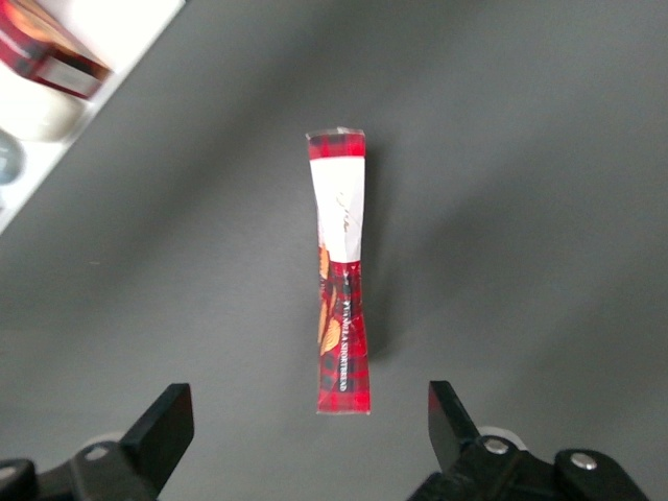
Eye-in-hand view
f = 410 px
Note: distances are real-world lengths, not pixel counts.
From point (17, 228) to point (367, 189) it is 13.9 inches.
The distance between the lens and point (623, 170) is 14.5 inches.
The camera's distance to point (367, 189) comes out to 15.0 inches.
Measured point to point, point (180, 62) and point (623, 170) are 16.6 inches apart.
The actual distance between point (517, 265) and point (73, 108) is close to 17.4 inches.
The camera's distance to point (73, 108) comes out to 14.8 inches.
